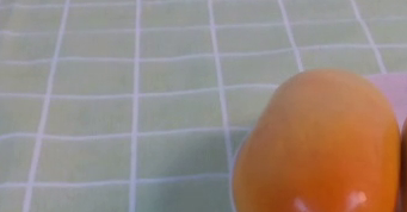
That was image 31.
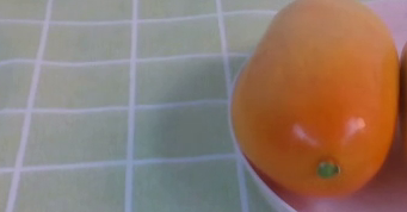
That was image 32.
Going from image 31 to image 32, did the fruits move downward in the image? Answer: No.
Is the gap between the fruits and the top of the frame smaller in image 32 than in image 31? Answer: Yes.
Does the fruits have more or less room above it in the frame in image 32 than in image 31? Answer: Less.
